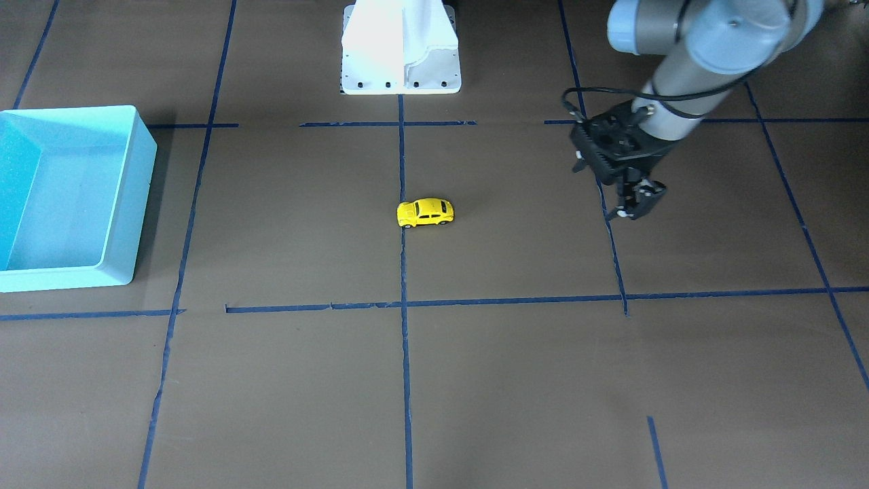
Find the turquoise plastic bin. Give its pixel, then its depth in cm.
(77, 184), 89.6 cm
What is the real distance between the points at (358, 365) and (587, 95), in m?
0.77
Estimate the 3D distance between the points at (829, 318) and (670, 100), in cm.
65.4
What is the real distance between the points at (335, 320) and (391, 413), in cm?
18.5
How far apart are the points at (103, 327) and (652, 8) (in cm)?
95.9
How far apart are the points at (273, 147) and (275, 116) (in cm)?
7.5
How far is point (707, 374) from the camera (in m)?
0.81
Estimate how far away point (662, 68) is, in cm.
49.8
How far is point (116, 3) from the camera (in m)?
1.11
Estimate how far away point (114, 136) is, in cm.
92.5
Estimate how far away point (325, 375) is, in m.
0.78
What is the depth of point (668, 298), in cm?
85.7
